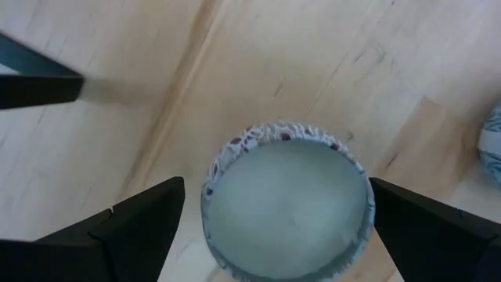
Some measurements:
Q1. The blue-patterned tealight at pixel x=489, y=143 is fixed in place; which horizontal direction should the white tealight at pixel x=290, y=200 be shifted to reach it? Format: JSON
A1. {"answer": "right"}

Q2. Which is it in the photo: is the white tealight at pixel x=290, y=200 up or down from the blue-patterned tealight at pixel x=489, y=143? Format: JSON
A2. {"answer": "down"}

